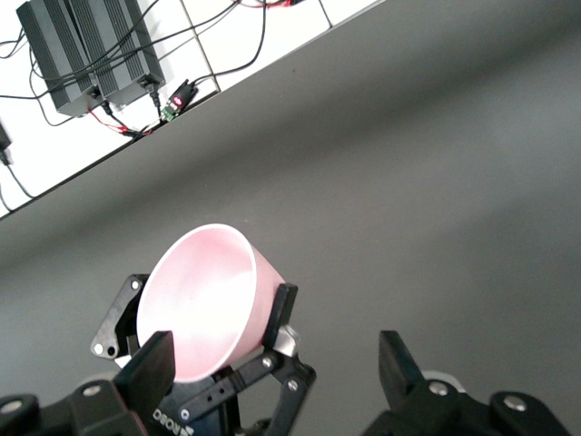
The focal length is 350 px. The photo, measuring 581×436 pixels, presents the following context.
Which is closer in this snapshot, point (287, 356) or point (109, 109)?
point (287, 356)

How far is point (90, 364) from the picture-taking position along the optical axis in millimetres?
792

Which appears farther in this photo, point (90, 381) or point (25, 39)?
point (25, 39)

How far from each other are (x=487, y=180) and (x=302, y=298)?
374 mm

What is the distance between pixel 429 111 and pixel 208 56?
0.43 metres

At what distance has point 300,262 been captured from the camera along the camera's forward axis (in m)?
0.65

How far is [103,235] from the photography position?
2.508ft

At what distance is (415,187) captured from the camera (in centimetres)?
59.3

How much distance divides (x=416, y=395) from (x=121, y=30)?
0.79 m

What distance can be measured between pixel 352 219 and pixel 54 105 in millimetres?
708

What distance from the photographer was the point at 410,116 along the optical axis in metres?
0.59

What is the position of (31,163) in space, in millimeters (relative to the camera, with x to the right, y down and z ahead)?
(-607, -130, 807)

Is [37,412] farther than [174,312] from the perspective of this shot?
No

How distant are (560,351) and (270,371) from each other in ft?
1.89

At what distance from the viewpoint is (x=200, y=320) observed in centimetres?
20.9

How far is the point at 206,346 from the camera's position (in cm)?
19.9

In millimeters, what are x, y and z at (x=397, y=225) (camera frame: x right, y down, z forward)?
(179, 11, 604)

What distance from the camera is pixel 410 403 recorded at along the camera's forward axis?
0.10 metres

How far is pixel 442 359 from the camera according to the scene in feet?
1.95

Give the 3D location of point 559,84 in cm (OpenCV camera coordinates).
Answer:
(40.7, -20.7, 53.2)

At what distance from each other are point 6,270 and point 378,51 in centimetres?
96.7

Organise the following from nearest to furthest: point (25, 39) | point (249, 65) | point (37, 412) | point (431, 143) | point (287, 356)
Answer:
point (37, 412)
point (287, 356)
point (431, 143)
point (249, 65)
point (25, 39)

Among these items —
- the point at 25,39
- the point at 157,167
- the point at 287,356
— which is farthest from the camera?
the point at 25,39
